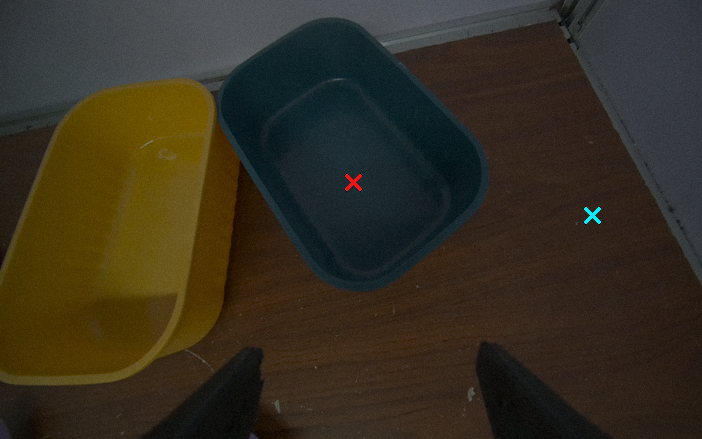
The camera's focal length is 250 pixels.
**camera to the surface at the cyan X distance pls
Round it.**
10 inches.

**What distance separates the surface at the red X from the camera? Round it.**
11 inches.

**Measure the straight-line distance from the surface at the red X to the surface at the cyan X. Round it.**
10 inches.

